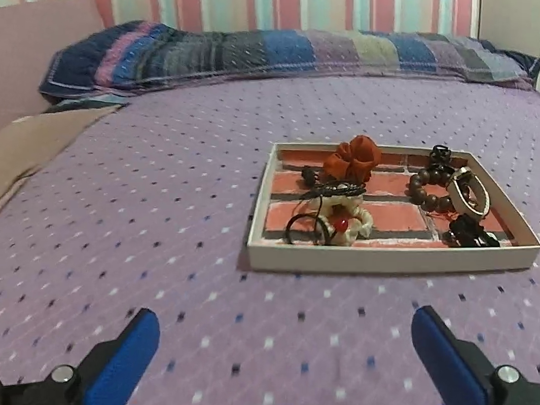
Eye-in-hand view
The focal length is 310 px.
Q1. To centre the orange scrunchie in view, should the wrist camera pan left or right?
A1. right

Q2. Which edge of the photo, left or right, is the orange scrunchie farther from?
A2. left

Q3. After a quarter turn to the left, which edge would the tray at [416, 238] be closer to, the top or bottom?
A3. top

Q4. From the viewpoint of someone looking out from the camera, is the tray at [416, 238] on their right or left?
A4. right

